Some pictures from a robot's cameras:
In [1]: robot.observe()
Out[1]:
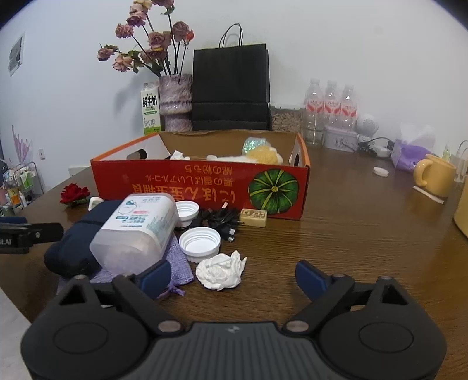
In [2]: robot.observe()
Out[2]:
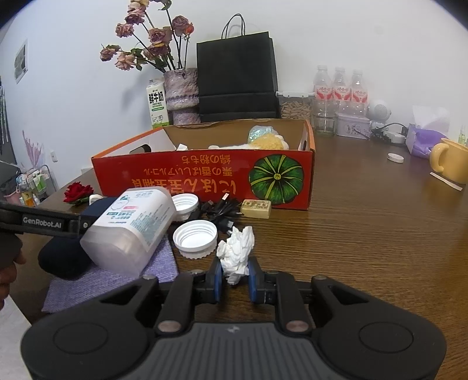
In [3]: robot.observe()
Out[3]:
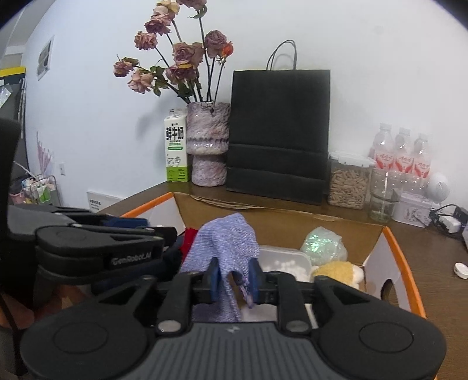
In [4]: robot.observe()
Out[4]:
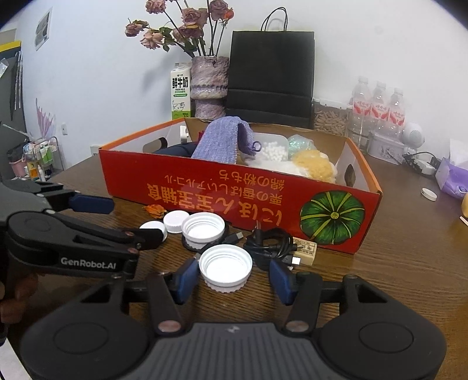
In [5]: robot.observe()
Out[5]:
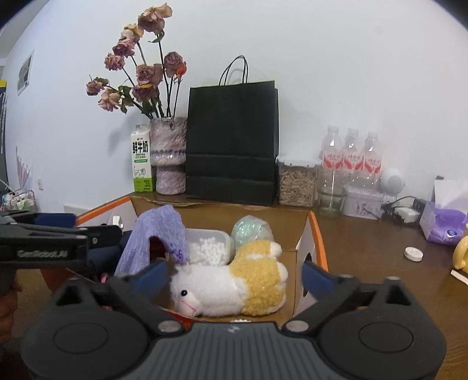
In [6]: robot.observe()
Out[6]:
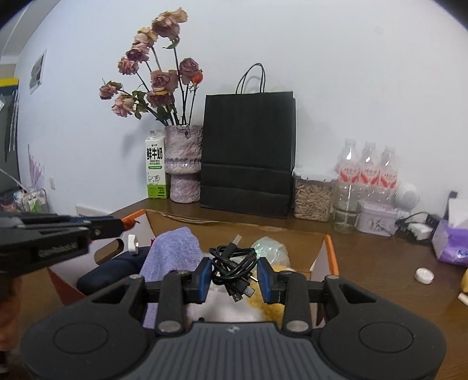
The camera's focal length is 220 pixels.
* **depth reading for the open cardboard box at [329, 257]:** 0.243 meters
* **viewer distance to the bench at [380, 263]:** 0.334 meters
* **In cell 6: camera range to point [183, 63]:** 0.451 meters
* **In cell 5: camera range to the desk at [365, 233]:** 0.390 meters
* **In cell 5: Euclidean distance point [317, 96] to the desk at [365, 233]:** 0.405 meters
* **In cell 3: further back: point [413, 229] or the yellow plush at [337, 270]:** Point [413, 229]
